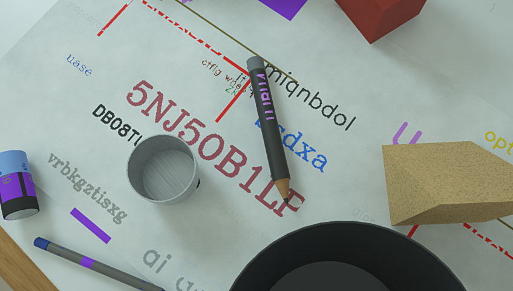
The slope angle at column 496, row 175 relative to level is 59°.
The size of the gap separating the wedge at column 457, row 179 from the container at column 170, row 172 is 148 mm.
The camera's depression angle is 74°.
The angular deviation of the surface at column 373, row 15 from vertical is 0°.
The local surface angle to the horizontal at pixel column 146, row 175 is 1°.
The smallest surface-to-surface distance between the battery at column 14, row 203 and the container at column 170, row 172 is 79 mm.
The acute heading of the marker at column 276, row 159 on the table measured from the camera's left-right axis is 78°.
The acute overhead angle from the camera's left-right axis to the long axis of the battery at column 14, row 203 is 70°.
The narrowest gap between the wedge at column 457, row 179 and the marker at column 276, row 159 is 77 mm.
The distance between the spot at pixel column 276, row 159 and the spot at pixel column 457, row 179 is 134 mm.
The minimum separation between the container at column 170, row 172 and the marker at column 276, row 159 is 55 mm.
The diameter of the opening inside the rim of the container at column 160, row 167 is 50 mm.
